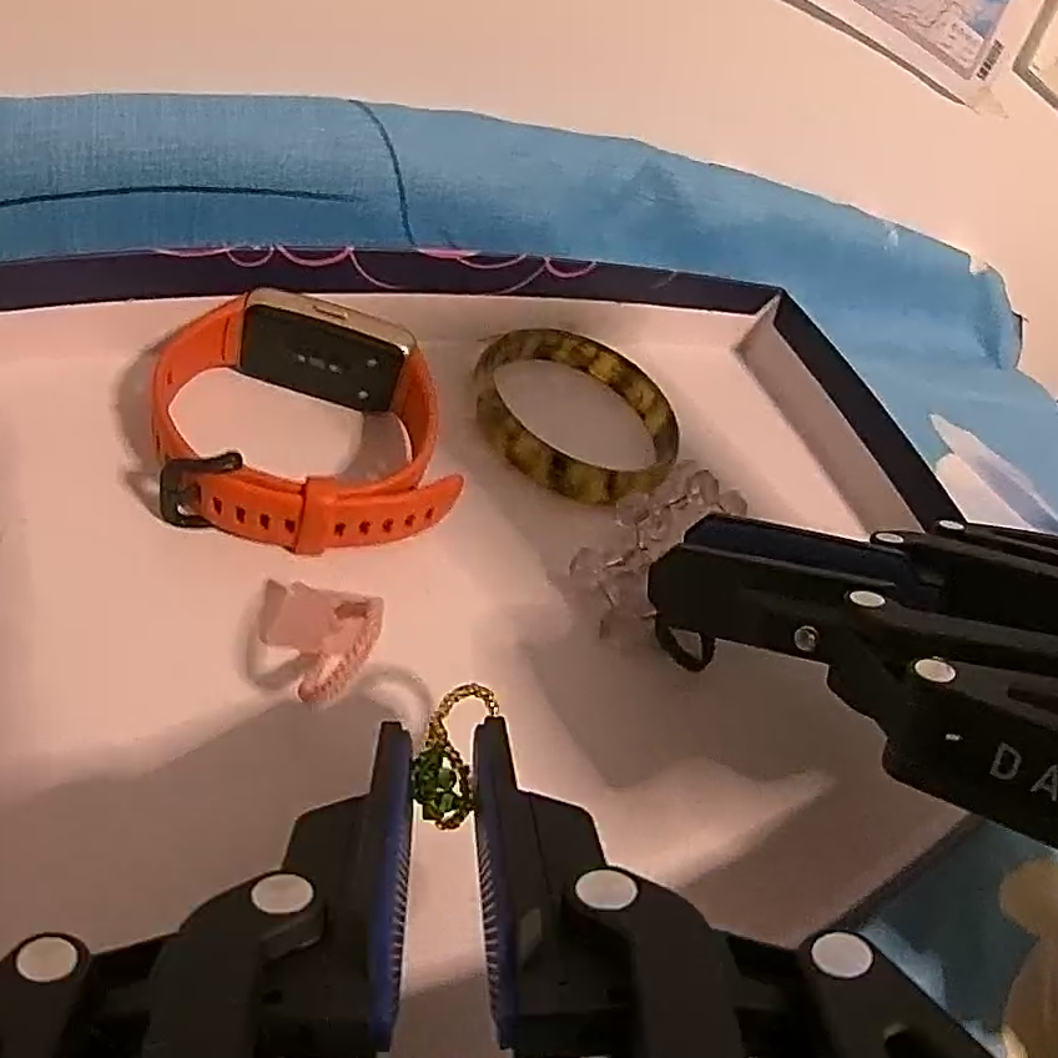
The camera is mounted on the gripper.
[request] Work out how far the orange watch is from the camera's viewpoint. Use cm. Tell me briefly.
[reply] Its depth is about 17.8 centimetres.
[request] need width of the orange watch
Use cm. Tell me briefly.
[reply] Something like 6.4 centimetres.
